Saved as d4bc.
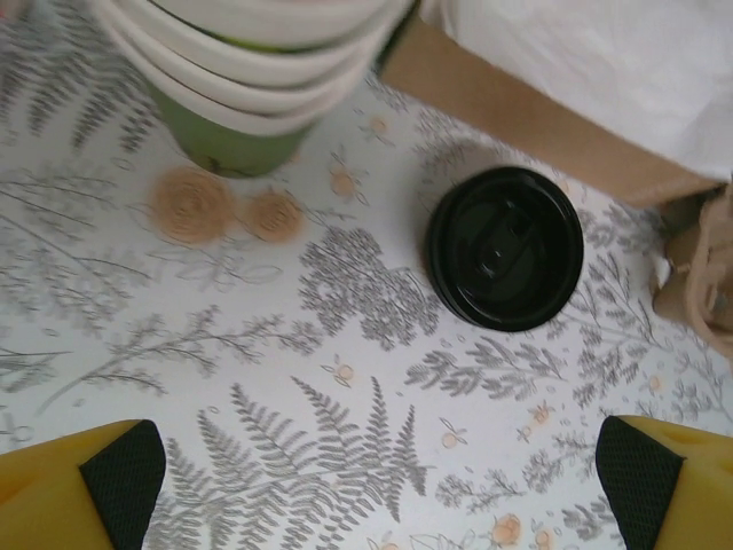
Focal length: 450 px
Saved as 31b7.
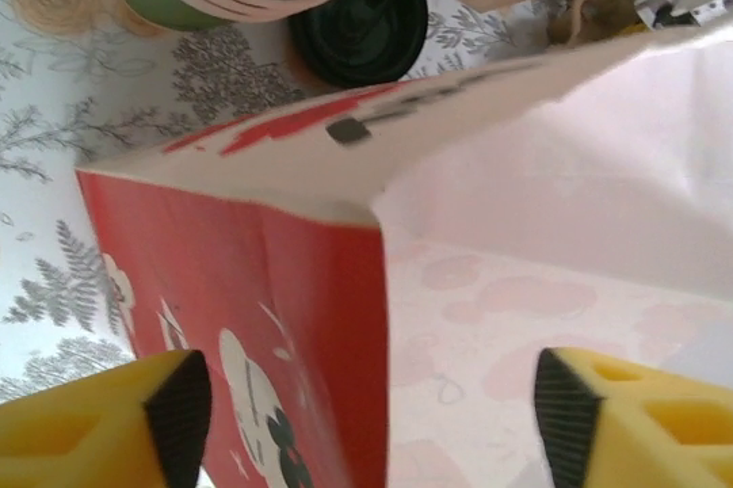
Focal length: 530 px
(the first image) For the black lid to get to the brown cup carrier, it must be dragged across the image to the right.
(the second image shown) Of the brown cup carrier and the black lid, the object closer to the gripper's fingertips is the black lid.
